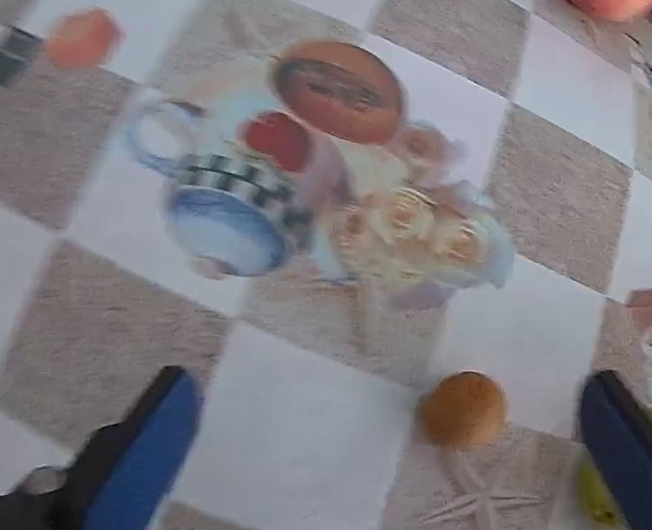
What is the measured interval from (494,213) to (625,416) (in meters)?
0.12

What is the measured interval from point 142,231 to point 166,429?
0.307 ft

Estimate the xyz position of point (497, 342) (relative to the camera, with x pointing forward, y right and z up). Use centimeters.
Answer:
(18.2, 6.1, -2.9)

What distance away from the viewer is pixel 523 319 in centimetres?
18.6

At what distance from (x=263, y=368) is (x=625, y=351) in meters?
0.14

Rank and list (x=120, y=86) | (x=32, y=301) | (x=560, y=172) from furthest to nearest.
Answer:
1. (x=560, y=172)
2. (x=120, y=86)
3. (x=32, y=301)

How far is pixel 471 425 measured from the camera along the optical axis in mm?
151

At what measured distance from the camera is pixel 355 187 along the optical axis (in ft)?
0.60

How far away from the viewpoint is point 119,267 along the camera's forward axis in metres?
0.16

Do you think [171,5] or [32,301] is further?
[171,5]

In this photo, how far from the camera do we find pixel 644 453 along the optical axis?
0.244ft

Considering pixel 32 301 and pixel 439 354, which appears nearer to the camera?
pixel 32 301

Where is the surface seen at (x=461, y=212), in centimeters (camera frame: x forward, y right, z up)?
(19.0, 5.0, 1.9)

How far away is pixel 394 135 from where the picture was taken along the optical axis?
19.1cm

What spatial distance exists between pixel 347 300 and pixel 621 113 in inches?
6.39

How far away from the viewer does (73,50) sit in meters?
0.17

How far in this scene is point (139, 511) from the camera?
75 millimetres

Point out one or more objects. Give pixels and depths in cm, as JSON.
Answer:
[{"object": "counter", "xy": [103, 290], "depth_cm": 16.0}, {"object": "small brown fruit", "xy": [460, 407], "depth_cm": 15.3}]
